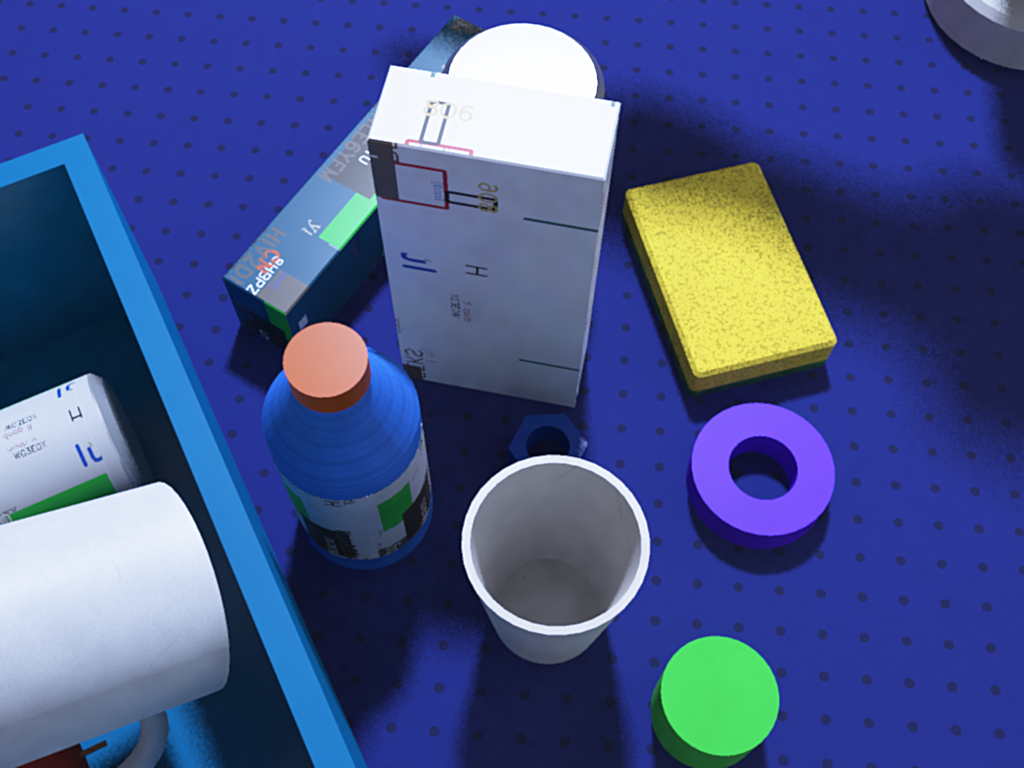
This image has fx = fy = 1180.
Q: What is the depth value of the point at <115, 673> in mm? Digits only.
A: 380
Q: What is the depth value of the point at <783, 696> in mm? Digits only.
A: 515
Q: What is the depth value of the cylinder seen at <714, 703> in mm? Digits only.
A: 477
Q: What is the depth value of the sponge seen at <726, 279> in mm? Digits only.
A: 581
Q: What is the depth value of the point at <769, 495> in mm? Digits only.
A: 557
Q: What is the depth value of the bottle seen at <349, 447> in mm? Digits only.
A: 438
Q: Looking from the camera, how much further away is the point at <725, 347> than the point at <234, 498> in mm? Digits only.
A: 138
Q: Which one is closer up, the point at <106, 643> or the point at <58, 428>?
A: point at <106, 643>
